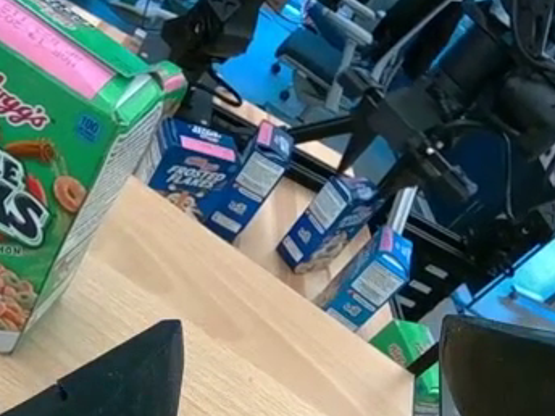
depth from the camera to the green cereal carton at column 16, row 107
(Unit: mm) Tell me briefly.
Roughly 148 mm from the viewpoint.
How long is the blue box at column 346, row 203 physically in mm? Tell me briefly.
145 mm end to end.
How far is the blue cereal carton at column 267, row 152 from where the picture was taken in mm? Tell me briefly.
That's 547 mm.
